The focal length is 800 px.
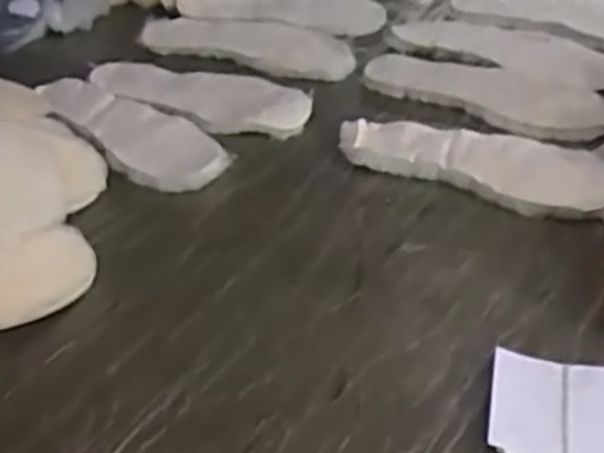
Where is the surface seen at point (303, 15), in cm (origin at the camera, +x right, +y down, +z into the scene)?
(0.2, -27.3, 103.7)

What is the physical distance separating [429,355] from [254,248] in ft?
0.618

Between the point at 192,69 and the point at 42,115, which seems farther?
the point at 192,69

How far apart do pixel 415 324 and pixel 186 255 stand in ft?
0.691

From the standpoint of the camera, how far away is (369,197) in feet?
2.550

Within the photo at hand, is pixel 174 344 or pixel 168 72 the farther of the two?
pixel 168 72

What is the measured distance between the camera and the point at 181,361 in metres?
0.613

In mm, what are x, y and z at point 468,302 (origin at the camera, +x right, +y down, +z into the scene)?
(136, 62, 652)

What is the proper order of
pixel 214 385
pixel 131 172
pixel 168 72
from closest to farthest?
pixel 214 385 < pixel 131 172 < pixel 168 72

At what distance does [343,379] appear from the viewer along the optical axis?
0.595 metres

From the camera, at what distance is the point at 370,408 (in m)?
0.578

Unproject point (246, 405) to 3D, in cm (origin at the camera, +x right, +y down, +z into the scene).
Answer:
(-4.0, 12.9, 57.6)

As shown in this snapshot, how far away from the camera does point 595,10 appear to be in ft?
3.372

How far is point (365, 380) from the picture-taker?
0.597m

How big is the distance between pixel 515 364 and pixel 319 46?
495 millimetres

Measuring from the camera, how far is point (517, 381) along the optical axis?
581mm

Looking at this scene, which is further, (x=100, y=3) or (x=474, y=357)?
(x=100, y=3)

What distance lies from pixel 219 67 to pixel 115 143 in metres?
0.183

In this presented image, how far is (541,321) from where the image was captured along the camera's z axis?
24.76 inches

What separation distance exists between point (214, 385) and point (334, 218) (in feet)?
0.728

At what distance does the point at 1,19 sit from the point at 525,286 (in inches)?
27.12

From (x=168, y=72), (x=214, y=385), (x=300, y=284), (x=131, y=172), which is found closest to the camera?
(x=214, y=385)

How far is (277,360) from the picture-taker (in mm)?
612
